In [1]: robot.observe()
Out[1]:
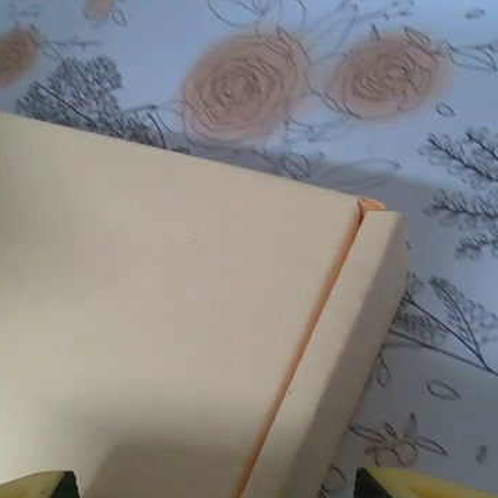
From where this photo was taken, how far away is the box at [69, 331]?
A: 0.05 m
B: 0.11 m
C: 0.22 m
B: 0.11 m
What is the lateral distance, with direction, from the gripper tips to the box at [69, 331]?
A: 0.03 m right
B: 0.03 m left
B: 0.03 m left
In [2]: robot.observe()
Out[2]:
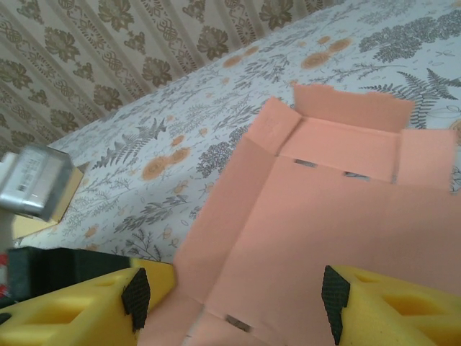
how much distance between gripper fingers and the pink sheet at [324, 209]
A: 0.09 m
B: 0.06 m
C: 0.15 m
C: 0.15 m
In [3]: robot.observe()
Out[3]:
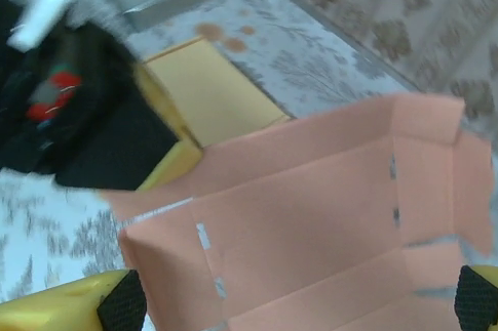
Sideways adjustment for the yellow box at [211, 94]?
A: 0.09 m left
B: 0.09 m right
A: 0.09 m left
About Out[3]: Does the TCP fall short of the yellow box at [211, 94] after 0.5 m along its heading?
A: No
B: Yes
A: No
